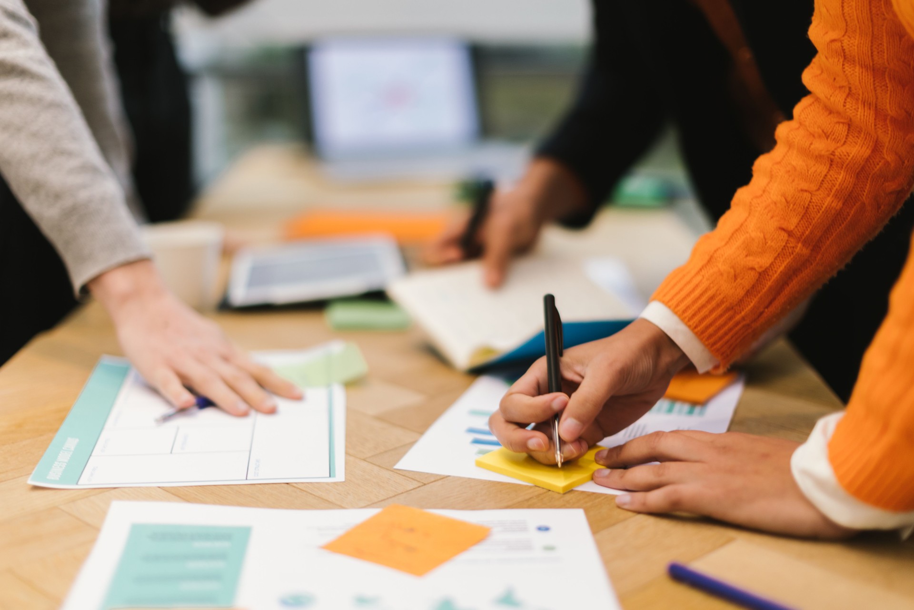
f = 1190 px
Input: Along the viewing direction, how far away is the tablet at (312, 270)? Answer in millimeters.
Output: 1325 mm
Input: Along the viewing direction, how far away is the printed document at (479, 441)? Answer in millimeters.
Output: 923 mm
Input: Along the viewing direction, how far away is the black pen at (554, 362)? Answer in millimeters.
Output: 873 mm
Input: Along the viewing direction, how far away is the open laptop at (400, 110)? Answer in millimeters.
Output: 2000 mm
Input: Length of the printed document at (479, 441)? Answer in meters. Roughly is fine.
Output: 0.27 m
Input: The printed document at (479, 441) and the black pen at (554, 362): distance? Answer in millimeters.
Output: 97 mm
